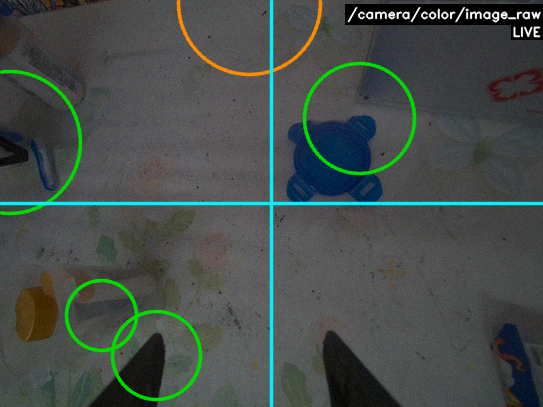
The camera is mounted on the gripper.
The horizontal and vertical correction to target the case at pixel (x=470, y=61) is 0.197 metres to the right and 0.107 metres up.
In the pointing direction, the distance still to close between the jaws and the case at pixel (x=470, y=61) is 0.172 metres.
